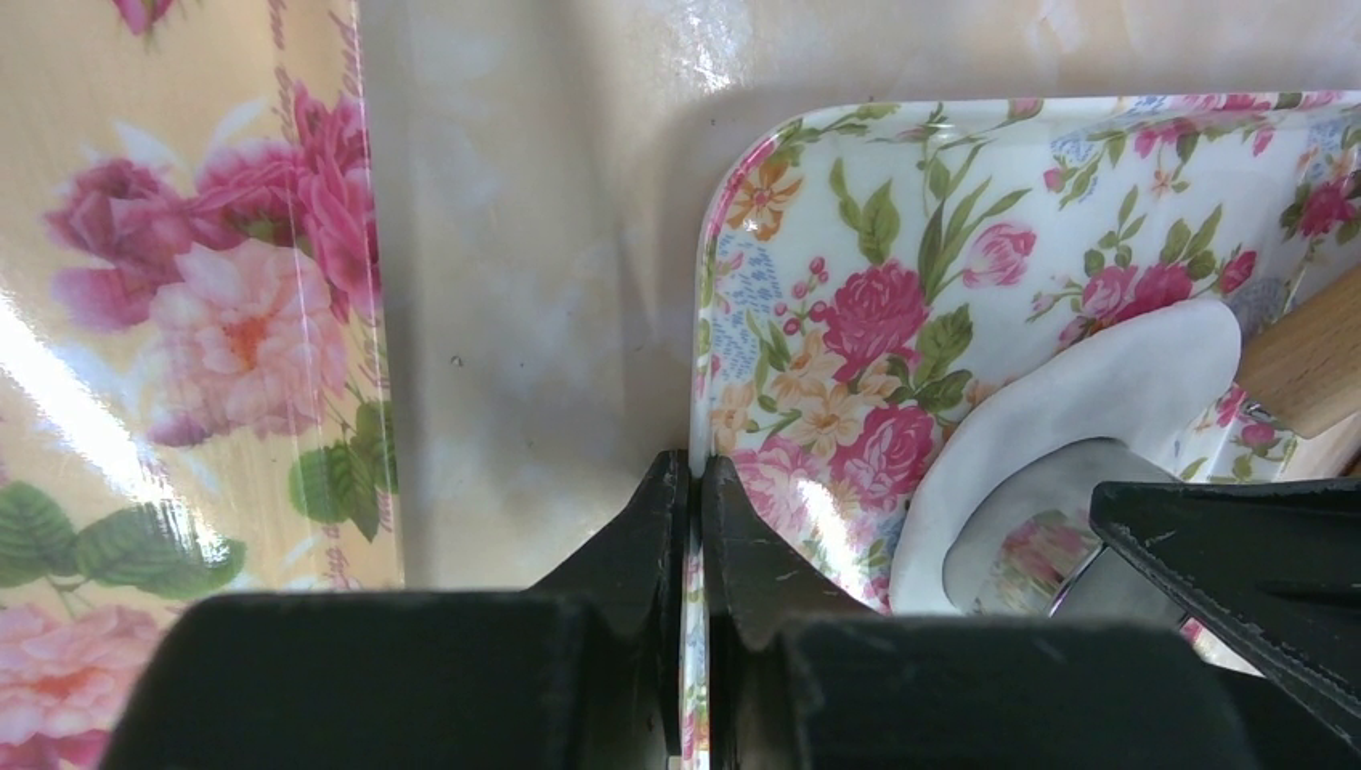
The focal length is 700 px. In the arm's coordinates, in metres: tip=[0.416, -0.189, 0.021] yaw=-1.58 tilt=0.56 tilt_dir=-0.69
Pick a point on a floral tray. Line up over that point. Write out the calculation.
Floral tray: pixel (201, 474)
Going straight down, the gripper lands at: (687, 468)
Gap right in the image ≈ -0.085 m
Gap up in the image ≈ 0.021 m
Image right, in the arm's axes = (cos(yaw), sin(yaw)) = (cos(-1.58), sin(-1.58)) = (-0.009, -1.000)
Image up, in the arm's axes = (-sin(yaw), cos(yaw)) = (1.000, -0.009)
Move = gap right · image right + gap up · image up = -0.085 · (-0.009, -1.000) + 0.021 · (1.000, -0.009) = (0.022, 0.085) m
Target = tip + move = (0.416, -0.189) + (0.022, 0.085) = (0.438, -0.104) m
Length of the move = √(0.022² + 0.085²) = 0.088 m
Lined up already (within 0.02 m)? 0.088 ≥ 0.02, so no
